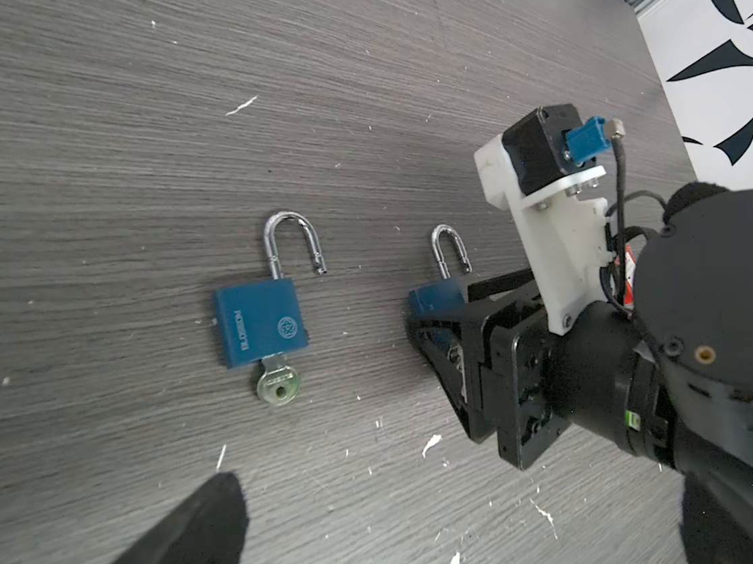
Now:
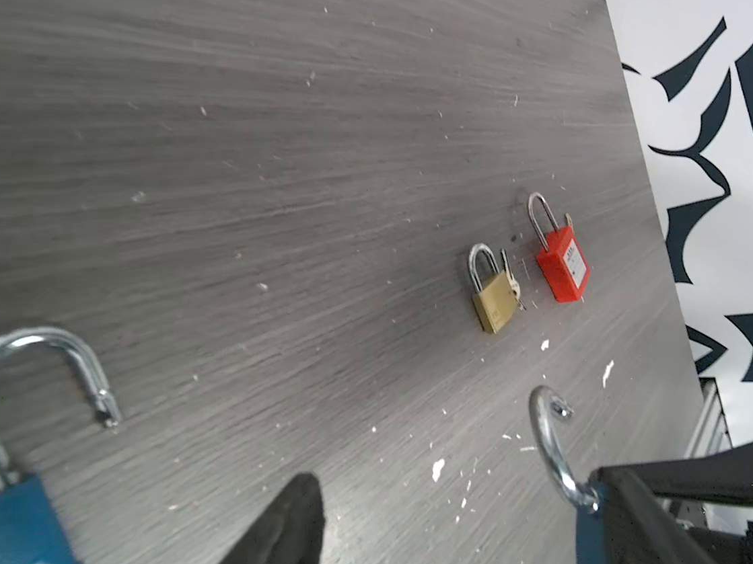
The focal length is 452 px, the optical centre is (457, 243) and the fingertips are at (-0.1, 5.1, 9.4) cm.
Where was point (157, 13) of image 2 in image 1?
[349, 77]
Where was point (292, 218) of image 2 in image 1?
[414, 193]
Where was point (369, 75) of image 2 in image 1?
[464, 120]
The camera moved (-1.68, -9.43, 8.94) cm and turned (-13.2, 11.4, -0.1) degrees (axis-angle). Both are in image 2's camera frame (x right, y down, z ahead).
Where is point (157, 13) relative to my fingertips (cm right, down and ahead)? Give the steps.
In image 1: (349, 77)
Lens distortion: small, but non-square pixels can throw off triangulation
Estimated depth ≈ 17.7 cm
Right of the camera ≈ -11.9 cm
Down from the camera ≈ -8.5 cm
From the fingertips = (right, down, depth) - fingertips = (-11.9, -8.5, 17.7) - (-0.1, 5.1, 9.4) = (-11.8, -13.6, 8.3) cm
Would closing now pinch that exact spot? no
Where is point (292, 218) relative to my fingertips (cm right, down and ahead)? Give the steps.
In image 1: (414, 193)
Lens distortion: small
With the camera's turn undone = (414, 193) rotated by (13.2, -11.4, 0.1) degrees = (315, 78)
Disparity in y = 78 - 218 = -140 px
Pixels from centre = 78 - 243 = -165 px
Depth = (focal length * move down - pixels from centre * move ahead) / disparity = (452 * (-9.43) - (-165) * 8.94) / (-140) = (-4262.36 - (-1475.1)) / (-140) = -2787.26 / (-140) = 19.9 cm
Right of the camera = (x - centre x) * depth / focal length = (292 - 457) * 19.9 / 452 = -7.3 cm
Down from the camera = (y - centre y) * depth / focal length = (218 - 243) * 19.9 / 452 = -1.1 cm
From the fingertips = (right, down, depth) - fingertips = (-7.3, -1.1, 19.9) - (-0.1, 5.1, 9.4) = (-7.2, -6.2, 10.5) cm
Would closing now pinch that exact spot? no
